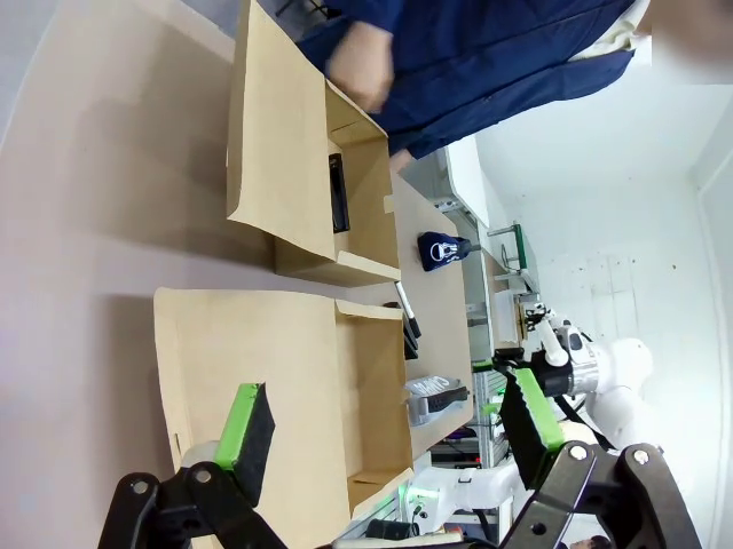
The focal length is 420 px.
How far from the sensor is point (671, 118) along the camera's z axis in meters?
2.23

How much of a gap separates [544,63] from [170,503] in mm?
738

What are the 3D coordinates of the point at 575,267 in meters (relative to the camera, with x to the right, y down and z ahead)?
(1.811, -0.117, 3.289)

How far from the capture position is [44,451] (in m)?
0.22

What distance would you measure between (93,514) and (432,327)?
0.78m

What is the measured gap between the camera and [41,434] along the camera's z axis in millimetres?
218

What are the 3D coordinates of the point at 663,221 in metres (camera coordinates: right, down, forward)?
(2.580, -0.515, 2.933)

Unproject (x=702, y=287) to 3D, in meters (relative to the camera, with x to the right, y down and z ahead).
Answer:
(2.839, 0.060, 2.688)

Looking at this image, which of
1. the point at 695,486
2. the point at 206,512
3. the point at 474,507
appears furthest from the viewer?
the point at 695,486

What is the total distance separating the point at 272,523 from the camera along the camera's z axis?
29.5 cm

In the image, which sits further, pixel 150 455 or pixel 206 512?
pixel 150 455

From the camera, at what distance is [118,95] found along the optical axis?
1.013 feet

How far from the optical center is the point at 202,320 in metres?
0.30

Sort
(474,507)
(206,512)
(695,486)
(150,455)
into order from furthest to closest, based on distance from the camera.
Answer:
(695,486), (474,507), (150,455), (206,512)

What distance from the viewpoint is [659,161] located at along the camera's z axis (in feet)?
8.89

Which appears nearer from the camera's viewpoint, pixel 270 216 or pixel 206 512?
pixel 206 512

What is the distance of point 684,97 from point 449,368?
2.64 meters

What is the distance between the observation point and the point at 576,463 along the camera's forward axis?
0.09m

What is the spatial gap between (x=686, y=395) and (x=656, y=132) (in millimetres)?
2124

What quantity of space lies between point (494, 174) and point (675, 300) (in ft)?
6.25

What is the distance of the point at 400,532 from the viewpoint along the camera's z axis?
2.648ft

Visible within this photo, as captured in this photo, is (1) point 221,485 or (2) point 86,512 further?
(2) point 86,512

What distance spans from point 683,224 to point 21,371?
401.4 centimetres
